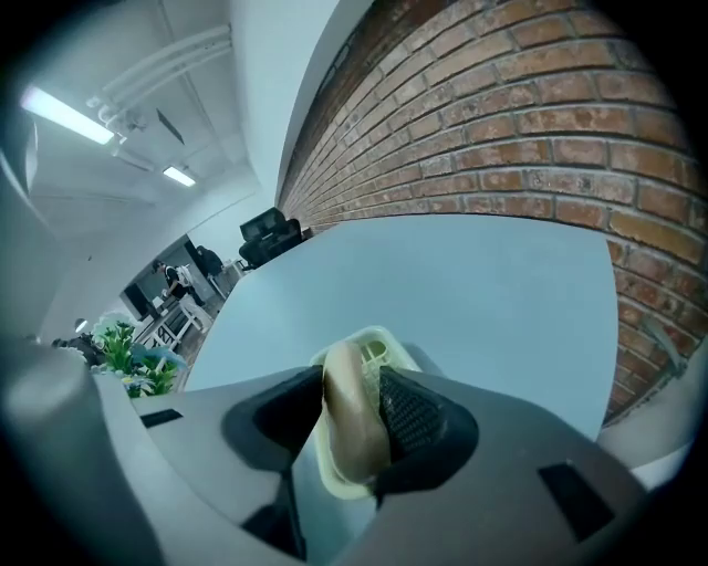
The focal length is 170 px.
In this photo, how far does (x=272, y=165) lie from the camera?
4.854 ft

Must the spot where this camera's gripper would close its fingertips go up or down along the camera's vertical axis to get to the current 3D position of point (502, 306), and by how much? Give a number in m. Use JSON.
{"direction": "up", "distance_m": 0.026}

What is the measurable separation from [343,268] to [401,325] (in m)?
0.256

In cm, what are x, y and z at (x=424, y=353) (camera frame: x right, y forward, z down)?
(7.6, 15.8, 7.2)

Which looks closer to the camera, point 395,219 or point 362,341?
point 362,341

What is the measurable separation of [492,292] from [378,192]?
65.1 centimetres

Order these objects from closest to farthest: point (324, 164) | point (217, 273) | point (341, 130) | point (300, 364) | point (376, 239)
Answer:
1. point (300, 364)
2. point (376, 239)
3. point (341, 130)
4. point (324, 164)
5. point (217, 273)

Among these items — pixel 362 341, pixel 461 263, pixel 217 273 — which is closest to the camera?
pixel 362 341

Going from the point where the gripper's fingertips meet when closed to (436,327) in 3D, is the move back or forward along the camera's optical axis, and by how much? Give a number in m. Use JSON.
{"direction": "forward", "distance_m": 0.070}

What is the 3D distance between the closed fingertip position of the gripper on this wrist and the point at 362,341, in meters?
0.055

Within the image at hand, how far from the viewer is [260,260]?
1210 mm

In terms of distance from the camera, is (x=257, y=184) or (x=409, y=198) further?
(x=257, y=184)

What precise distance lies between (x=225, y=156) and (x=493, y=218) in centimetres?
483.8

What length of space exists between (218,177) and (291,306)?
4.876 meters

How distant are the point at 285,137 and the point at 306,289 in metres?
1.068

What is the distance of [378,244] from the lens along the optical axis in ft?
1.541

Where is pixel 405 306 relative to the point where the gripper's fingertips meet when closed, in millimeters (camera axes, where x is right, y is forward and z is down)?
(83, 119, -21)

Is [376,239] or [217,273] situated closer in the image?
[376,239]

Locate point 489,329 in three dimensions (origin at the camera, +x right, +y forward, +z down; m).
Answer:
(0.146, 0.143, 0.048)

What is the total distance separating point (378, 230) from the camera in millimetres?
596

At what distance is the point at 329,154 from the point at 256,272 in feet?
2.604

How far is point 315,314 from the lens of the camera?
29.5 centimetres

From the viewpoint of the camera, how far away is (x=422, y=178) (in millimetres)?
458

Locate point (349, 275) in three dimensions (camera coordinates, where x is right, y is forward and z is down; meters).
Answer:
(-0.005, 0.377, -0.019)

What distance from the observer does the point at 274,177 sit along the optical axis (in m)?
1.719

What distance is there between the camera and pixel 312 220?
189.1cm

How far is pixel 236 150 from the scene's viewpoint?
2.721m
